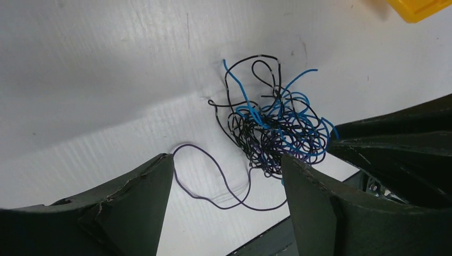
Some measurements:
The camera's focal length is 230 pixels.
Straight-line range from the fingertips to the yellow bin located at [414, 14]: 25.5 centimeters.
